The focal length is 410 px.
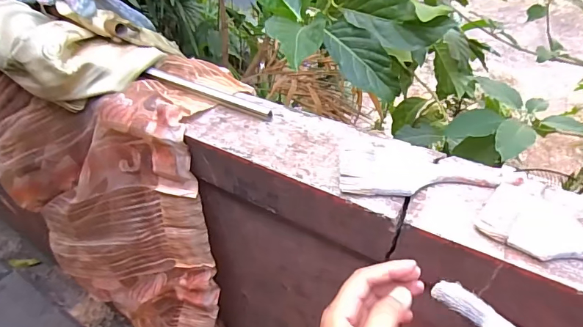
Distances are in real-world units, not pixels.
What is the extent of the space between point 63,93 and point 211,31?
1.612 meters

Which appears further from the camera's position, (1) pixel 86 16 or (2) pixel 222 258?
(2) pixel 222 258

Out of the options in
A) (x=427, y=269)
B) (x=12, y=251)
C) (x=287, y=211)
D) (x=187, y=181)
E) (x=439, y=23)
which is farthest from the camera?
(x=12, y=251)

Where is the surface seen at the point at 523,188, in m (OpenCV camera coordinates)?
(0.259, 0.028, 0.463)

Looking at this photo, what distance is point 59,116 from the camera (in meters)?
0.726

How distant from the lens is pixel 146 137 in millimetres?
621

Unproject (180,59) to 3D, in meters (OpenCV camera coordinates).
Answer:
(-0.193, -0.180, 0.720)

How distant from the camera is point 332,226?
1.659ft

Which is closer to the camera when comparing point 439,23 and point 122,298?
point 439,23

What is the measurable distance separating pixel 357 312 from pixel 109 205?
0.545 meters

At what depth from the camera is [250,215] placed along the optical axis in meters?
0.626

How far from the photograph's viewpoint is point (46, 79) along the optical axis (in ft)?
2.149

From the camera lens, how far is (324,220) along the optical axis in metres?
0.509

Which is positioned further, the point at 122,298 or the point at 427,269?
the point at 122,298

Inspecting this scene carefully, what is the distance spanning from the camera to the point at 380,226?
461 mm

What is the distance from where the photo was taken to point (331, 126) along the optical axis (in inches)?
23.15

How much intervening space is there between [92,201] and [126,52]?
0.878ft

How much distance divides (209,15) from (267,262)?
236.1 cm

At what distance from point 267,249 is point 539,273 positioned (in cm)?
37.5

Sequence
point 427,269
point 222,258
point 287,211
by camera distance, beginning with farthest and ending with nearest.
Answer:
1. point 222,258
2. point 287,211
3. point 427,269

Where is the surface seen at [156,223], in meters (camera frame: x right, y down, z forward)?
(-0.224, 0.099, 0.686)

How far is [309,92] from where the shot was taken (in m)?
1.047

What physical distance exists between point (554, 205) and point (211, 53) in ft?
6.572
